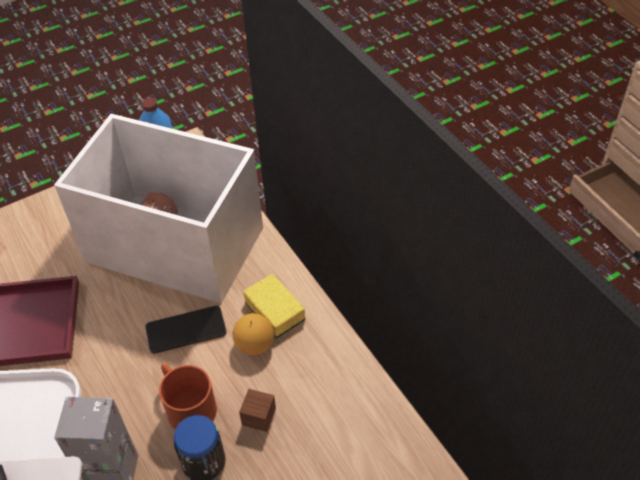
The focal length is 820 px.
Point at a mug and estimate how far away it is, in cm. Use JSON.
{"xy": [186, 393], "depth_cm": 143.3}
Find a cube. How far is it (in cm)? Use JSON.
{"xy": [257, 410], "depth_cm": 136.1}
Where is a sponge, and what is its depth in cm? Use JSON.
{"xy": [275, 304], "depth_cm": 150.9}
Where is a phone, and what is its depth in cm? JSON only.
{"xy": [185, 329], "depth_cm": 151.4}
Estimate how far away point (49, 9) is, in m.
3.698
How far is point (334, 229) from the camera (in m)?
1.822
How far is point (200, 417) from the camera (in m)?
1.296
